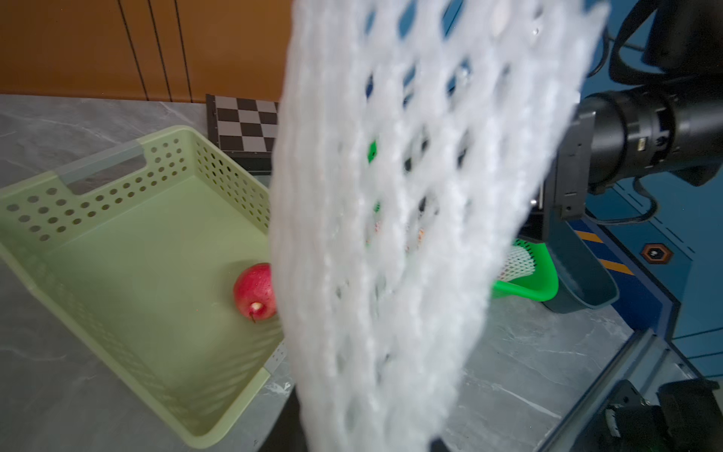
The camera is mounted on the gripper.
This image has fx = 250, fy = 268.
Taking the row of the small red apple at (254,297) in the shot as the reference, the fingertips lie below it.
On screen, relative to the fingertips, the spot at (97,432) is lower.
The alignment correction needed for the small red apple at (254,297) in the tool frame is 110 mm to the left and 109 mm down.
